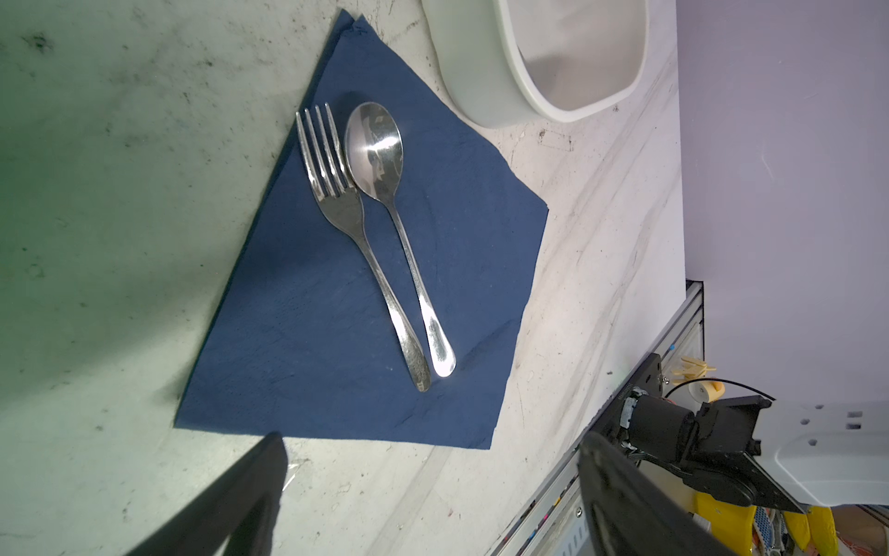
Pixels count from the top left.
Question: Is it true that the part of the navy paper napkin at [297, 313] is anywhere but the left half of the image?
Answer: no

Question: Would a small pan to the left move the navy paper napkin at [297, 313] closer to the edge of the picture?
Answer: no

Question: Were the fork at [355, 230] dragged directly away from the gripper, would it drift right or left in this view?
Answer: left

